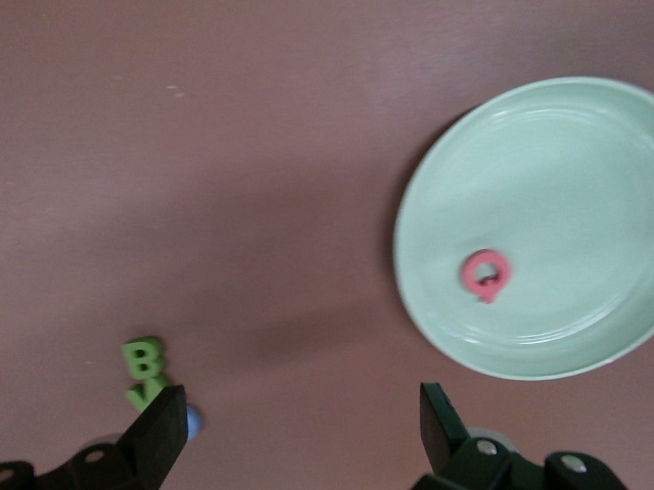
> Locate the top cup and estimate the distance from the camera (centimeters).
Top cup not found.
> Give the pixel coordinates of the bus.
No bus in this image.
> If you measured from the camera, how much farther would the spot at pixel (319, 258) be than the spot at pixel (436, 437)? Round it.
Roughly 16 centimeters.
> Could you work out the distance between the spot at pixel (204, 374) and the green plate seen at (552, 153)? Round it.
Roughly 30 centimeters.
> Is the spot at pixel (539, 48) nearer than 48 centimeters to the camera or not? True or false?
True.
